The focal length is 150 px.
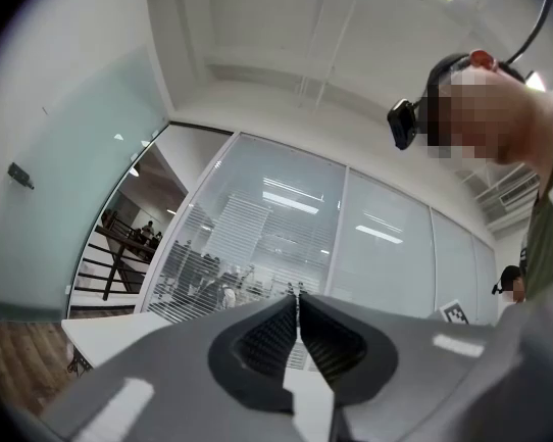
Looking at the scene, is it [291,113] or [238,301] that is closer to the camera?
[238,301]

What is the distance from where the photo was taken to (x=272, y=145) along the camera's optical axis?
133.5cm

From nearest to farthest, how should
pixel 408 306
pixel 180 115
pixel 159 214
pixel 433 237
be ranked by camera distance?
1. pixel 408 306
2. pixel 433 237
3. pixel 180 115
4. pixel 159 214

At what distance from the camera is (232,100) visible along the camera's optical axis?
1575mm

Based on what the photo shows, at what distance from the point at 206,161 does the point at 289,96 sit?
4.572ft

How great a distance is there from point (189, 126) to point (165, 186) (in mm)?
4759

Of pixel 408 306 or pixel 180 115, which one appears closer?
pixel 408 306

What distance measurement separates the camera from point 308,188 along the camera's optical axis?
1.179 metres

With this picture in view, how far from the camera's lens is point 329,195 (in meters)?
1.166

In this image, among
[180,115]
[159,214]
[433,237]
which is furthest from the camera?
[159,214]

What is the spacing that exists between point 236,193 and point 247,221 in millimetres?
239

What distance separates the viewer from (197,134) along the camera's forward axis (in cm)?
149.0

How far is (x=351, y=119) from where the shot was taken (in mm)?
1602

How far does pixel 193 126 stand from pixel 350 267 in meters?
2.000

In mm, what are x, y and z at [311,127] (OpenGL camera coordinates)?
(358, 1005, -1458)

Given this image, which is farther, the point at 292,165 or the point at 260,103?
the point at 260,103

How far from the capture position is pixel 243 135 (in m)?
1.363

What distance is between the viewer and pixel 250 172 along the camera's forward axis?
3.955ft

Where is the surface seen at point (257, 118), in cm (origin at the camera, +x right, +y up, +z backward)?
(-21.6, 106.9, -144.6)

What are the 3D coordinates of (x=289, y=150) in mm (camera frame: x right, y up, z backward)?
(108, 642, -1322)

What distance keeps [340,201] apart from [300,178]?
1.227ft

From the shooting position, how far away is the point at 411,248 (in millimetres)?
1037

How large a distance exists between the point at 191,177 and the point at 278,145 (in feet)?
5.946
